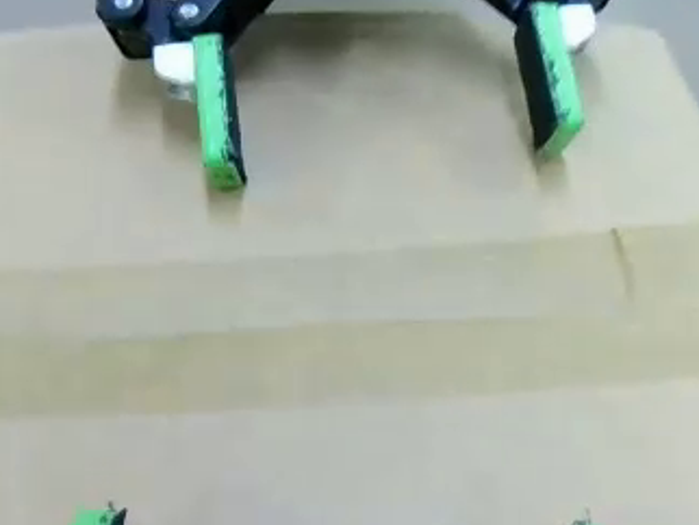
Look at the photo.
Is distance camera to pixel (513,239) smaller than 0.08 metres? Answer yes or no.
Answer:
No.
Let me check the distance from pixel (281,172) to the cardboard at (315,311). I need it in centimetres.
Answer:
4.7 centimetres.
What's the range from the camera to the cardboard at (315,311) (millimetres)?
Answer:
189 millimetres.
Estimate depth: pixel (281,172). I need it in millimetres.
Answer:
216 millimetres.
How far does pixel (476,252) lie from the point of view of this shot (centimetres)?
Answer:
20.1 centimetres.
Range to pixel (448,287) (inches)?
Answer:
7.7 inches.
